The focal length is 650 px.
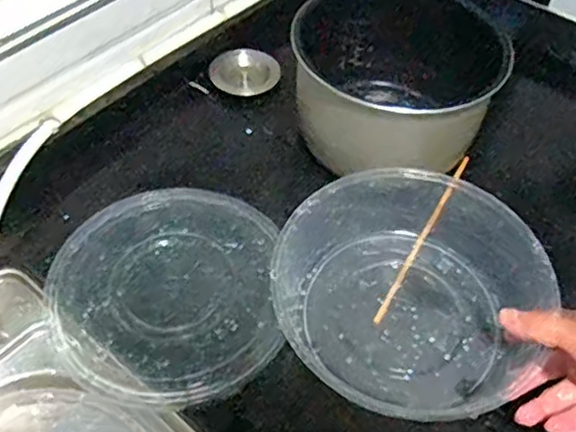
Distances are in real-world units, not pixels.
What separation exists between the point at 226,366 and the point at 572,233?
69.3 cm

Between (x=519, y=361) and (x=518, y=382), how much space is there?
33mm

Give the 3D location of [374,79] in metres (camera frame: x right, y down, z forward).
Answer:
(0.105, -0.165, 0.778)

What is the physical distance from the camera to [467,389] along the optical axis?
54.3cm

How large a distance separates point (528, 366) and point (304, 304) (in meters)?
0.201

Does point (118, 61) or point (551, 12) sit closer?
point (118, 61)

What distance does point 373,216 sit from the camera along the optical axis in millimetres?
616

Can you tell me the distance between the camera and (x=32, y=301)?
618 millimetres

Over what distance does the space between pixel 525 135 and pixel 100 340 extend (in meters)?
0.682

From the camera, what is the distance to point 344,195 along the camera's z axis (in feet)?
1.974

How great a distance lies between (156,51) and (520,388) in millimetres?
510

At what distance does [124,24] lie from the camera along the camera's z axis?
69.0 centimetres

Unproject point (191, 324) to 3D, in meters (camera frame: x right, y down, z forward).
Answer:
(-0.086, 0.097, 0.575)

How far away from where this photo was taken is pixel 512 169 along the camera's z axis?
1.013 m

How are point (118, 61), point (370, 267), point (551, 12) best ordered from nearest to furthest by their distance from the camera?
point (370, 267) < point (118, 61) < point (551, 12)

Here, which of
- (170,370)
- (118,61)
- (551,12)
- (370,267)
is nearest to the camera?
(170,370)

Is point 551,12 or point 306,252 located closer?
point 306,252

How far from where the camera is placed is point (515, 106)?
925mm

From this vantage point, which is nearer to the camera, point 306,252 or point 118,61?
point 306,252

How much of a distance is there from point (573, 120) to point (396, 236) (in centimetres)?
42.2

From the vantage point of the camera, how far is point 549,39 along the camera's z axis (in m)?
0.852

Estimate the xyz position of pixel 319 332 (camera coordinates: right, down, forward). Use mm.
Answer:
(28, 104, 575)

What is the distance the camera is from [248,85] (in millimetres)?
782
